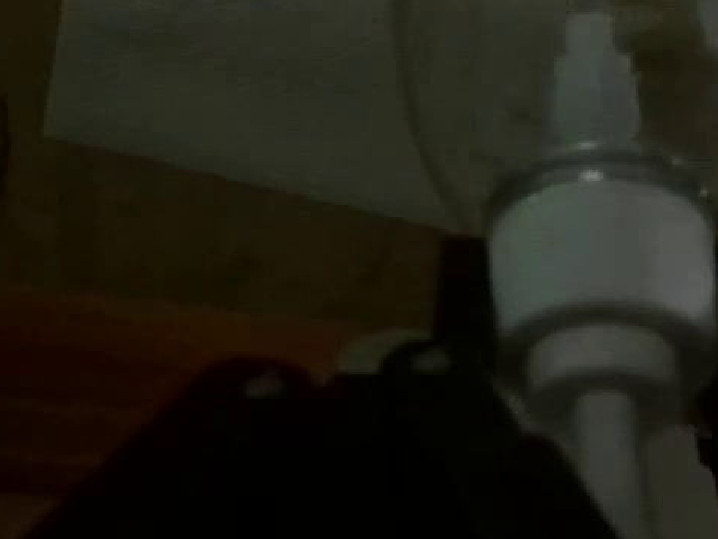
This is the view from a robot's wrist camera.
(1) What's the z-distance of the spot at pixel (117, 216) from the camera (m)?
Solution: approximately 0.652 m
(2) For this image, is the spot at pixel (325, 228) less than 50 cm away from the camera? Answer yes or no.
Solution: no
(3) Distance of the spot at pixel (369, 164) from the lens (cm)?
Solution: approximately 61.0 cm
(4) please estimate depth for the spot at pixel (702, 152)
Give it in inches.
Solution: approximately 6.3 in
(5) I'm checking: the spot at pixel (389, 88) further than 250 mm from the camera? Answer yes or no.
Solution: yes
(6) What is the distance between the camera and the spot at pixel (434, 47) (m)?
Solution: approximately 0.171 m
